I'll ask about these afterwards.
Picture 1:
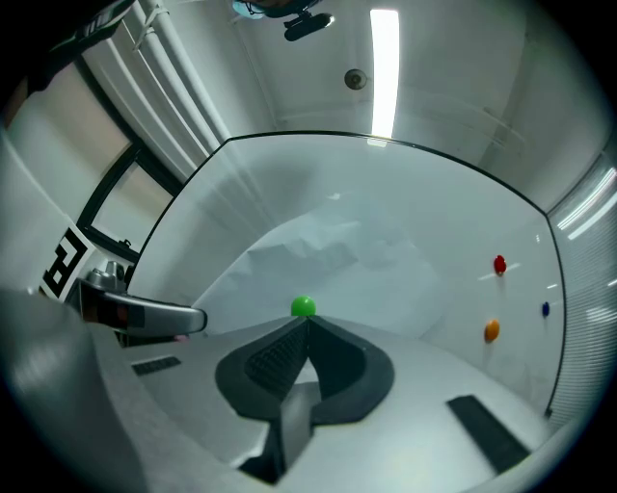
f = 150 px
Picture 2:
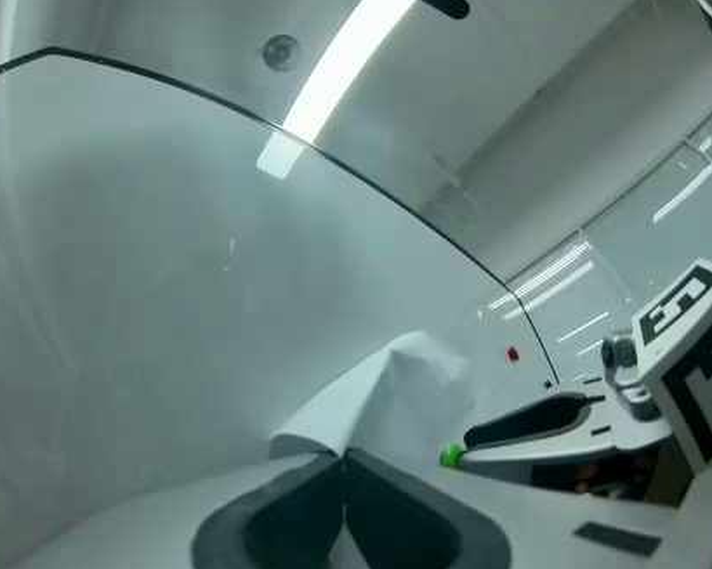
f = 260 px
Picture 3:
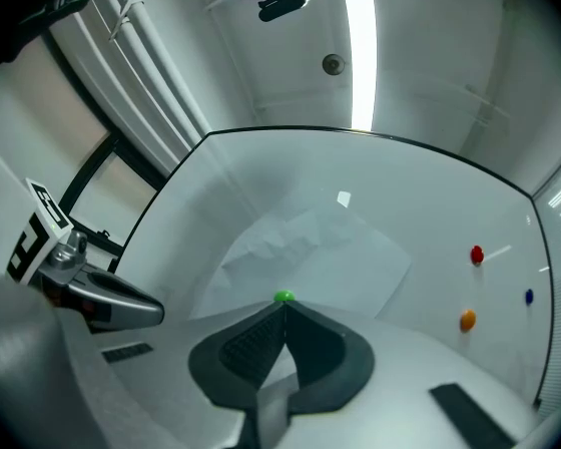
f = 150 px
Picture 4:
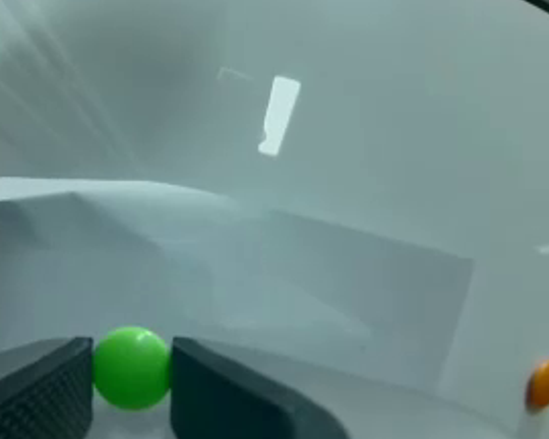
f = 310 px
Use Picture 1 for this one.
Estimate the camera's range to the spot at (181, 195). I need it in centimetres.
33.6 centimeters.
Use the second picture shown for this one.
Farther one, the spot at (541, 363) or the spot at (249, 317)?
The spot at (541, 363).
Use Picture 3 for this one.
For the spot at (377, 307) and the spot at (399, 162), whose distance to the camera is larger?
The spot at (399, 162).
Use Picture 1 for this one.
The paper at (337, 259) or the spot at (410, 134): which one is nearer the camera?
The paper at (337, 259).
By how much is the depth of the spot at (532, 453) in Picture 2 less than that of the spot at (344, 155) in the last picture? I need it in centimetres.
9.4 centimeters.
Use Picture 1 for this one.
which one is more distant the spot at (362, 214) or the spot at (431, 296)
The spot at (362, 214).
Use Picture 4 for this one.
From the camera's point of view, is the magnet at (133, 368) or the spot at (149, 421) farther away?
The spot at (149, 421).
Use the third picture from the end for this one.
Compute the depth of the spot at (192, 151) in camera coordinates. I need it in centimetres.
19.3 centimeters.
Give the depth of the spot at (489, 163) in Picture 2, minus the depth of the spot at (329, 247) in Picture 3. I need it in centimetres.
196.0 centimeters.
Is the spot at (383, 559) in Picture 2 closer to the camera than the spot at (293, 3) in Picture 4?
Yep.
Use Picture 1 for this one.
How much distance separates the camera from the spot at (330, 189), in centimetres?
23.7 centimeters.
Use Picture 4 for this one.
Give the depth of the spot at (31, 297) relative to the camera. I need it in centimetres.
14.8 centimeters.
